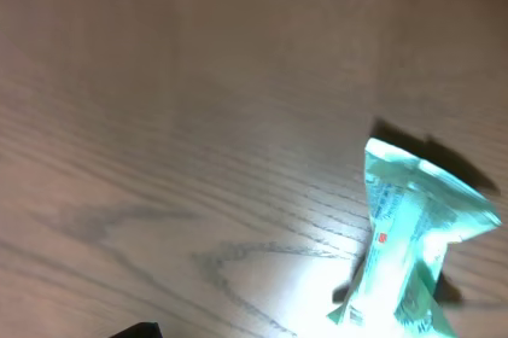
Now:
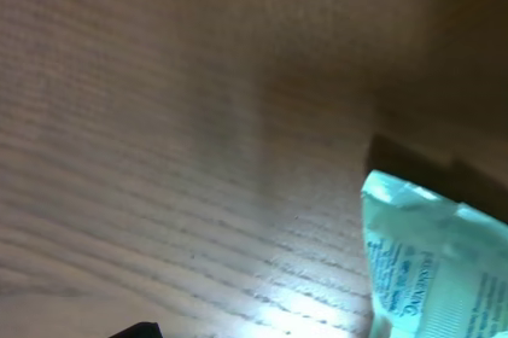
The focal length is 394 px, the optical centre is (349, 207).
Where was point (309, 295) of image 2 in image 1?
[331, 216]
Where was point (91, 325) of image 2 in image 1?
[201, 235]
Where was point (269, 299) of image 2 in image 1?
[306, 219]
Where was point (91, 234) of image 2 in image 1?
[200, 180]
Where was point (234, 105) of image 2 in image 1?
[284, 100]
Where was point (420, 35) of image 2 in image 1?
[396, 53]
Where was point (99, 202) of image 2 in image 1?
[205, 160]
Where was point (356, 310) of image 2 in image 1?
[360, 226]
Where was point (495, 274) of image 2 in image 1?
[437, 199]
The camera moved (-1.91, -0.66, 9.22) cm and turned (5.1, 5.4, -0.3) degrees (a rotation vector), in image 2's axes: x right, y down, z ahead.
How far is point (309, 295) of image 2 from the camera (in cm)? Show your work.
Same point in image 1: (331, 216)
Lens distortion: small
Without the rotation = (331, 216) rotated by (-5.1, -5.4, 0.3) degrees = (293, 251)
Disparity in y = 251 - 295 = -44 px
Pixels from centre = 251 - 207 = 44 px
Depth = (focal length × move down - pixels from centre × move ahead) / disparity = (394 × (-0.66) - 44 × 9.22) / (-44) = (-260.04 - 405.68) / (-44) = -665.72 / (-44) = 15.1 cm
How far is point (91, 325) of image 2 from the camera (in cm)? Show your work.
Same point in image 1: (201, 235)
Lens distortion: small
Without the rotation = (201, 235) rotated by (-5.1, -5.4, 0.3) degrees = (155, 272)
Disparity in x = 155 - 91 = 64 px
Pixels from centre = 155 - 349 = -194 px
Depth = (focal length × move right - pixels from centre × move ahead) / disparity = (394 × (-1.91) - (-194) × 9.22) / 64 = (-752.54 - (-1788.68)) / 64 = 1036.14 / 64 = 16.2 cm
